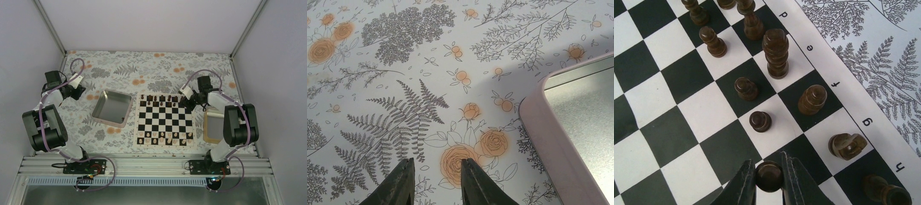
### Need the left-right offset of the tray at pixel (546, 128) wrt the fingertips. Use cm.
8.9 cm right

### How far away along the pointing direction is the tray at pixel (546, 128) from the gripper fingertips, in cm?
5.6 cm

